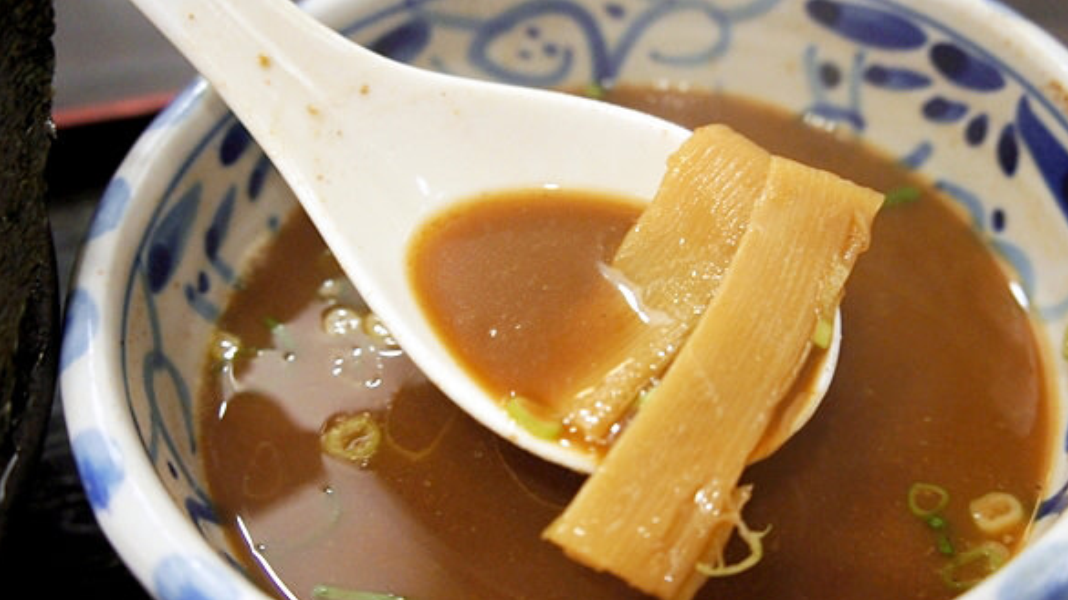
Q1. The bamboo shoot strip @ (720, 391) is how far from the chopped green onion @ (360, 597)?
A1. about 53 millimetres

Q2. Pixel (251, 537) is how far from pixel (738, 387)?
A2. about 67 millimetres

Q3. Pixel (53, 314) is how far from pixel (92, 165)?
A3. about 82 millimetres

